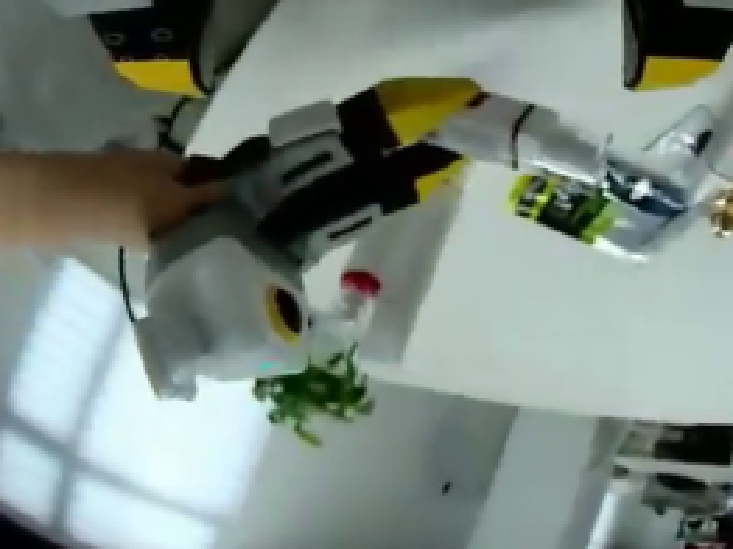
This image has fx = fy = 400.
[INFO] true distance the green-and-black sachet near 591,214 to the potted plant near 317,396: 90.9cm
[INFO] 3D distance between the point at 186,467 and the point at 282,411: 162.2cm
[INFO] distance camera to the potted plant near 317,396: 106.2cm
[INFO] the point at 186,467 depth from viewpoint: 220.3cm
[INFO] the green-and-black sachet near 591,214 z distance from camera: 31.2cm
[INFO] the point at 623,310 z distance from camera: 43.2cm
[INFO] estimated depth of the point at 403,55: 25.9cm
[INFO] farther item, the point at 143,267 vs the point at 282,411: The point at 143,267
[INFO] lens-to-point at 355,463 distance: 284.4cm
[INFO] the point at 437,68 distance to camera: 25.9cm
